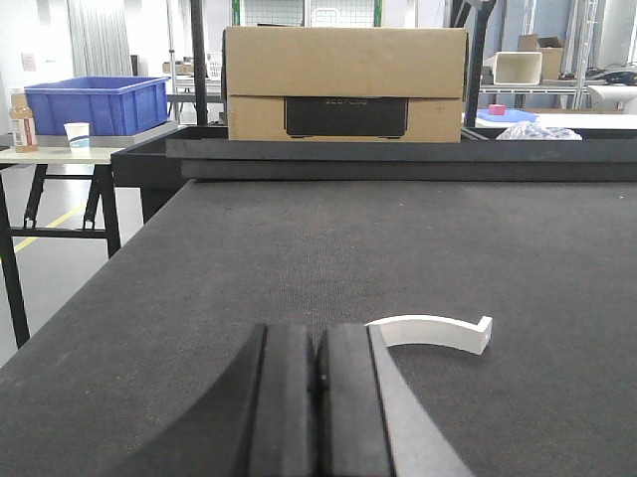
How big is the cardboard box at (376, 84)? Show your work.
Physical span ≈ 45.8 cm
Edge pixels: (226, 83), (463, 85)
Apparent span = sqrt((463 - 226)^2 + (85 - 83)^2) = 237 px
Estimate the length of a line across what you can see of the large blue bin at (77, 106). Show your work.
Physical span ≈ 44.0 cm
Edge pixels: (30, 106), (166, 106)
Apparent span = 166 - 30 = 136 px
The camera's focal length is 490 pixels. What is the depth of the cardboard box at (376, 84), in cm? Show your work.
Distance from the camera = focal length * physical span / apparent span = 490 * 45.8 / 237 = 94.7 cm
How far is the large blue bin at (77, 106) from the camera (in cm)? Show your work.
Distance from the camera = focal length * physical span / apparent span = 490 * 44.0 / 136 = 158.5 cm
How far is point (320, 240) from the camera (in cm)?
66.1
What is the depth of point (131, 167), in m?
1.333
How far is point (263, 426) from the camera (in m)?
0.076
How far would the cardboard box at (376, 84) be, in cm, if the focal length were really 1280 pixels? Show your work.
Distance from the camera = focal length * physical span / apparent span = 1280 * 45.8 / 237 = 247.4 cm
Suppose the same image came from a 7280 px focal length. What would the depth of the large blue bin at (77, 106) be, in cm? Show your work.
Distance from the camera = focal length * physical span / apparent span = 7280 * 44.0 / 136 = 2355.3 cm
